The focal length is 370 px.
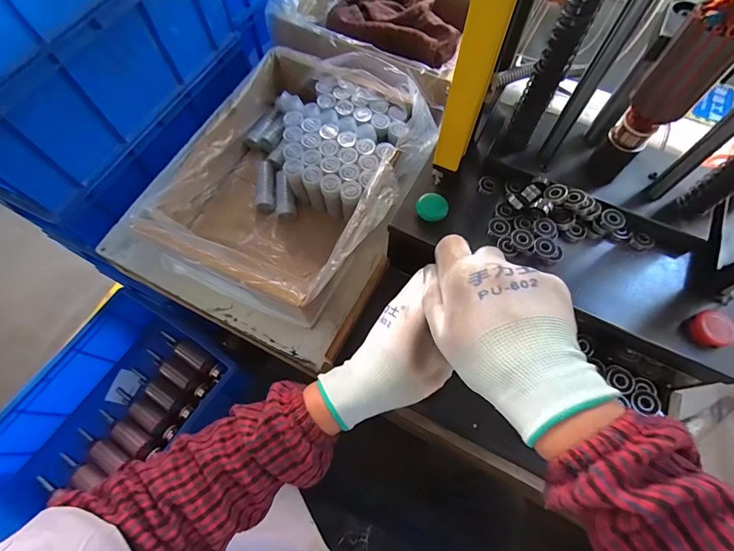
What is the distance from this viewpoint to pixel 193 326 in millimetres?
1071

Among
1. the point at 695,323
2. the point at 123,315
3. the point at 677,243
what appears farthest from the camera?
the point at 123,315

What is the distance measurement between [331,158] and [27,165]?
0.385m

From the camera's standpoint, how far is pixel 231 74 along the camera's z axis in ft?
2.417

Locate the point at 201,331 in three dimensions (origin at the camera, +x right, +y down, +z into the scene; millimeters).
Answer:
(-487, 164, 1091)

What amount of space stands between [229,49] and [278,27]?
154mm

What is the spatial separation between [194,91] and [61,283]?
1046 mm

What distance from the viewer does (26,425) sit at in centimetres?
78.0

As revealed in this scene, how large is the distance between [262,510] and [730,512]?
1.067ft

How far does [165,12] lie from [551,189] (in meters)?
0.605

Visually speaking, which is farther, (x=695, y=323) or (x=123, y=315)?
(x=123, y=315)

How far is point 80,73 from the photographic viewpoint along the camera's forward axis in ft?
1.583

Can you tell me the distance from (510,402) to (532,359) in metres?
0.031

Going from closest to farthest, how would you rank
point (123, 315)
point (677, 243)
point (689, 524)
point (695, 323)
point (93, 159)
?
point (689, 524)
point (695, 323)
point (677, 243)
point (93, 159)
point (123, 315)

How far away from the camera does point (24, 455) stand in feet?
2.709

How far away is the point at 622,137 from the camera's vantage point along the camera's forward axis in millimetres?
392

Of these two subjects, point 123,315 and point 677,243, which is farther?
point 123,315

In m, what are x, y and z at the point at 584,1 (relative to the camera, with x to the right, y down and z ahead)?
(0.182, -0.229, 0.310)

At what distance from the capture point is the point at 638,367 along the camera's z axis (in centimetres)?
46.2

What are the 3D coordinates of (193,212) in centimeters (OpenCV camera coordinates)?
(-26.4, -9.6, 56.5)

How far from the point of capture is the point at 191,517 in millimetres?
283

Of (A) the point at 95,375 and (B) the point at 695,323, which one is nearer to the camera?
(B) the point at 695,323

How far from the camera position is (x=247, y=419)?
314mm
